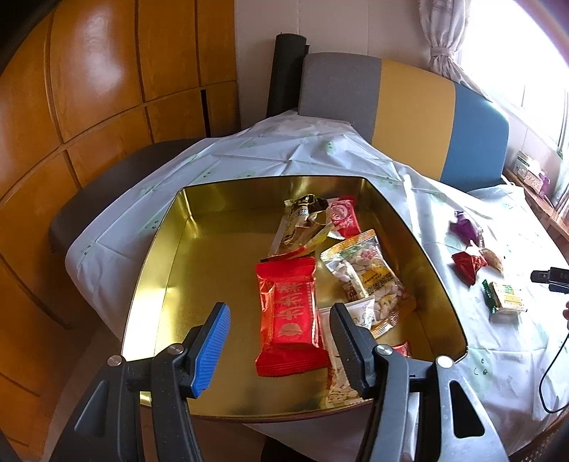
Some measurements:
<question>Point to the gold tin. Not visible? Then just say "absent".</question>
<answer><167, 270></answer>
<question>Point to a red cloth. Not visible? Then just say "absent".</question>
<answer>absent</answer>
